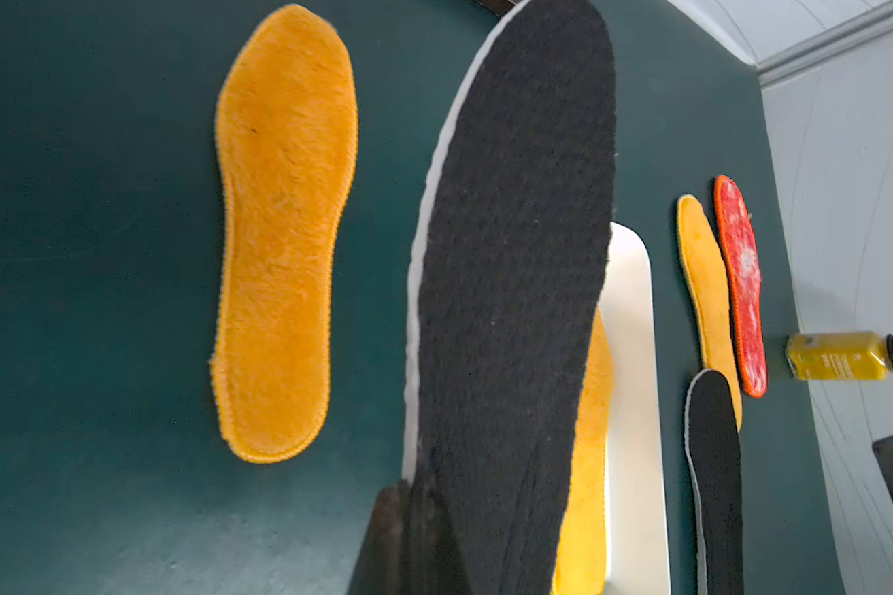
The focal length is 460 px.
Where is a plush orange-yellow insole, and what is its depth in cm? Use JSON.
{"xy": [286, 107], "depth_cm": 25.5}
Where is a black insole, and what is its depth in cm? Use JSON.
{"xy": [713, 449], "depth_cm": 43.1}
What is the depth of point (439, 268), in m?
0.09
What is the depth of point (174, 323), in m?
0.21
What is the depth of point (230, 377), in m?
0.22
